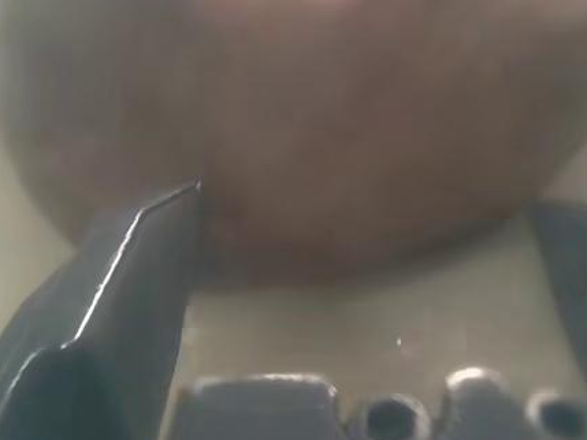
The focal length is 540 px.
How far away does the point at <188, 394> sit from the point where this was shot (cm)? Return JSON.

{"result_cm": 6.6}

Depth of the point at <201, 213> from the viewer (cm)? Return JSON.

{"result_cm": 10.0}

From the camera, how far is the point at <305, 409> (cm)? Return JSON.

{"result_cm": 6.1}

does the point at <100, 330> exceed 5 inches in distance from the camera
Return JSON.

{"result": false}

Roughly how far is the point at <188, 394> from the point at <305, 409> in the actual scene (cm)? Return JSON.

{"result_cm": 1.4}

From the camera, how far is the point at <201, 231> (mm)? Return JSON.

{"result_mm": 100}

